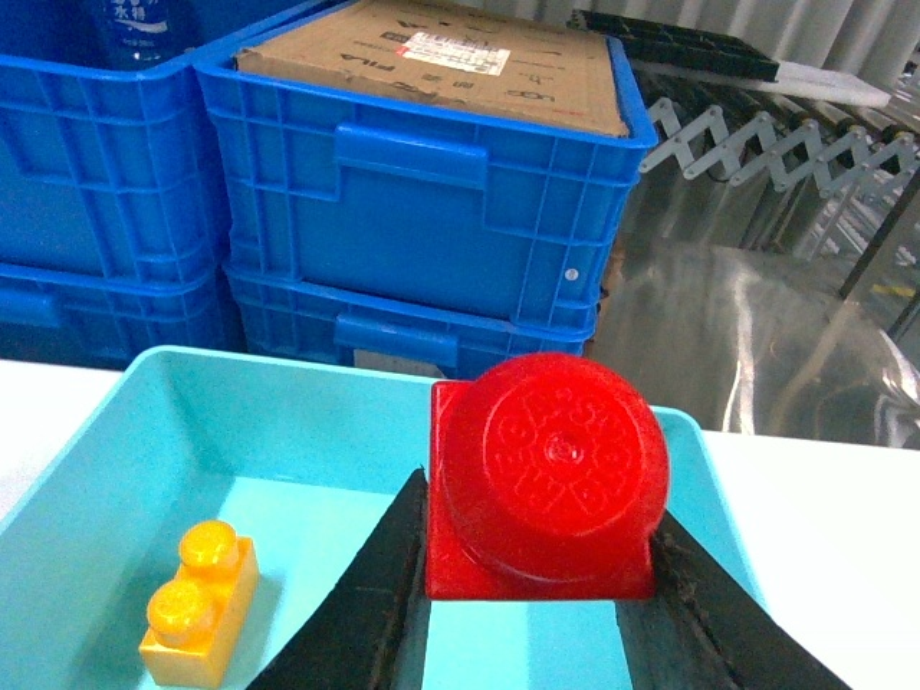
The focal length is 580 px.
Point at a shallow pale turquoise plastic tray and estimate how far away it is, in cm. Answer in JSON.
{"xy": [295, 452], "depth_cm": 36.2}
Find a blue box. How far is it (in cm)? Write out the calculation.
Pixel: (384, 197)
Endpoints: (231, 194), (633, 184)
Span in the image = √((633 − 231)² + (194 − 184)²) = 402 px
True span ≈ 29.5 cm
Depth = focal length × true span / span in the image = 580 × 29.5 / 402 = 42.6 cm
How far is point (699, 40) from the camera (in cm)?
138.0
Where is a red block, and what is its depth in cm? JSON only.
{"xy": [548, 496], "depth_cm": 6.9}
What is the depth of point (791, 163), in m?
1.300
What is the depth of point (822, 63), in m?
1.748
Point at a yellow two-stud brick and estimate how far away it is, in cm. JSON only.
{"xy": [196, 614], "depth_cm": 25.2}
